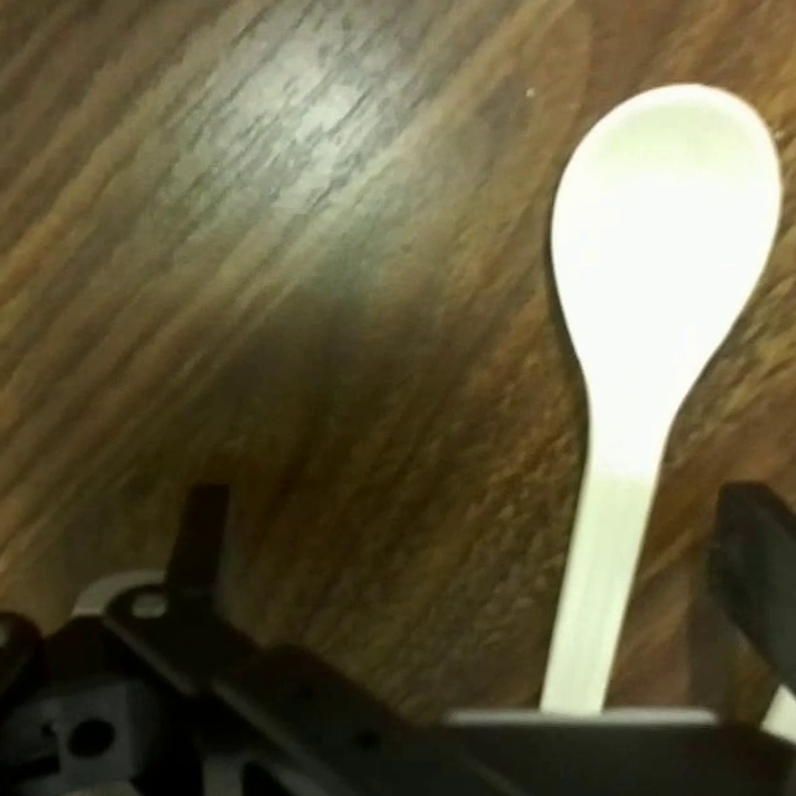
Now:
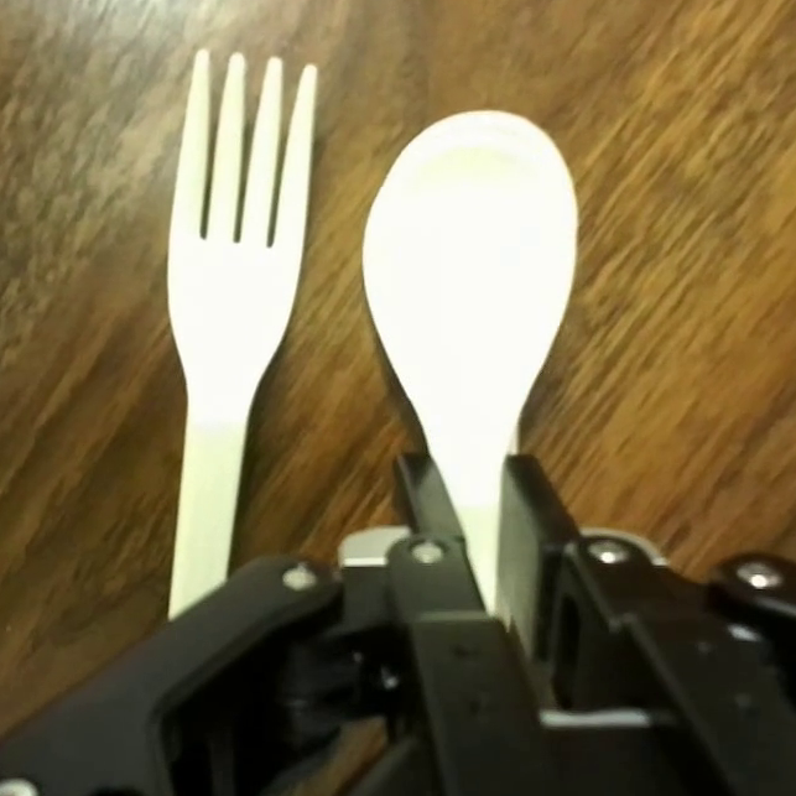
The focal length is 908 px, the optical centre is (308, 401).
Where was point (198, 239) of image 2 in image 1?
out of view
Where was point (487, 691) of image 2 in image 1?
on the gripper
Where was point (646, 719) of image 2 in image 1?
on the gripper
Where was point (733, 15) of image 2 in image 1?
out of view
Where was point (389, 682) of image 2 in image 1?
on the gripper
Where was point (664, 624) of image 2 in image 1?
on the gripper
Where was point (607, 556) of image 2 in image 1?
on the gripper
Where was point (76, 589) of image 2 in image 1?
hidden
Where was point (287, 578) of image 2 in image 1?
on the gripper
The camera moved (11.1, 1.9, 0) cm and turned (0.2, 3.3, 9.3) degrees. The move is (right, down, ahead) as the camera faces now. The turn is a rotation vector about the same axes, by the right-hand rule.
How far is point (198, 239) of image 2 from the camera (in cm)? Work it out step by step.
Match in image 1: out of view, so can't triangulate
Depth: about 17.0 cm
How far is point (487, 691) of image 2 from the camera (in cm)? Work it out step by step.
Match in image 1: it moves with the camera, so can't triangulate
Depth: about 9.1 cm
